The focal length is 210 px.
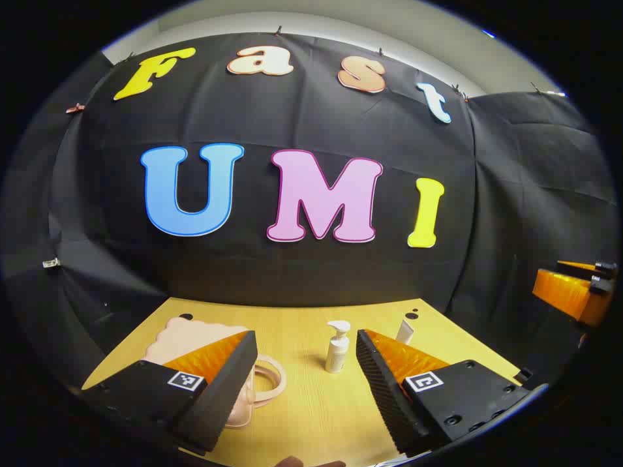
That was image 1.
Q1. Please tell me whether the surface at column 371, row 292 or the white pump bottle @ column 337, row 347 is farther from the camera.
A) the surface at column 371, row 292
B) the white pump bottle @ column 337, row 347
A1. A

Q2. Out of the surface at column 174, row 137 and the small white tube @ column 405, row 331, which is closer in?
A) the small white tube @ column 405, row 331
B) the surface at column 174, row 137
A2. A

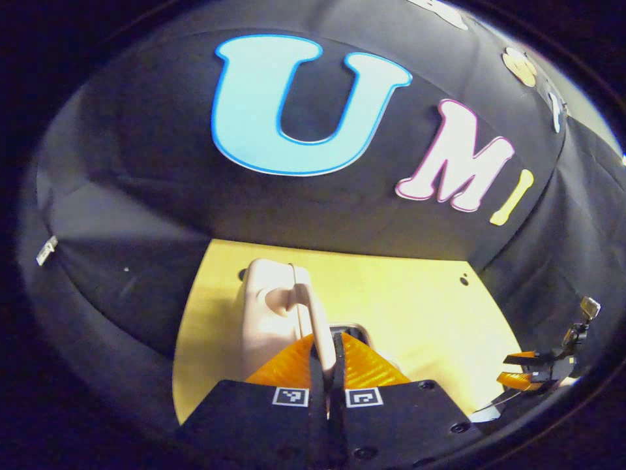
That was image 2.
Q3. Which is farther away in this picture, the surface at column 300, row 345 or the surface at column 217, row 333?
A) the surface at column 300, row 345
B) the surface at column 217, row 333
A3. B

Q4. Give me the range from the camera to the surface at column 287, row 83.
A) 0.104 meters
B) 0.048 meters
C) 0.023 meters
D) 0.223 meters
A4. D

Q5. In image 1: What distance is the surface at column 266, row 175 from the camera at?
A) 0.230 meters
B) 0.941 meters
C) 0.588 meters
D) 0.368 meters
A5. C

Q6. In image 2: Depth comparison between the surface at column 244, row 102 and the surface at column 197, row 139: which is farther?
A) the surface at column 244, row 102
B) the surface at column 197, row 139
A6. B

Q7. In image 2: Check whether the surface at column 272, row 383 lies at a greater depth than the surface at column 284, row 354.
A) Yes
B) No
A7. B

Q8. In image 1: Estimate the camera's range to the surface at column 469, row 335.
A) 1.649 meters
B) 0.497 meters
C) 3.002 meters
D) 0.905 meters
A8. B

